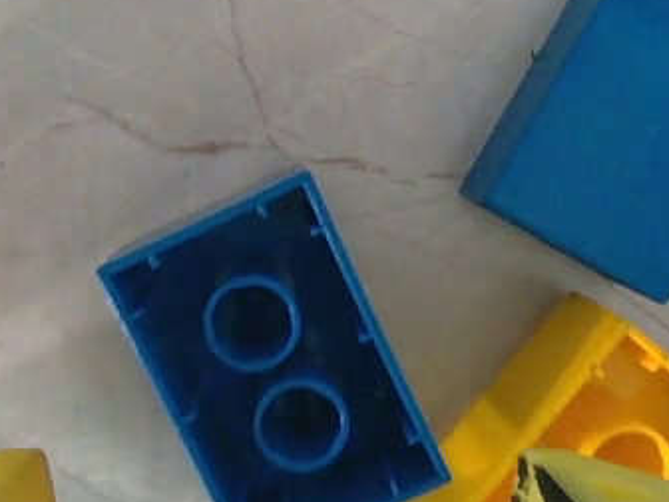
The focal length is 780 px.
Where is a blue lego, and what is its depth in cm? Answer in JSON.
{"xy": [245, 313], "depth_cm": 11.3}
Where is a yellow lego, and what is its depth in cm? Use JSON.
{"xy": [590, 387], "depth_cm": 11.1}
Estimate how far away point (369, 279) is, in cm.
12.8
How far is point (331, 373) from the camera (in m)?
0.112
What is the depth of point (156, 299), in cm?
10.8
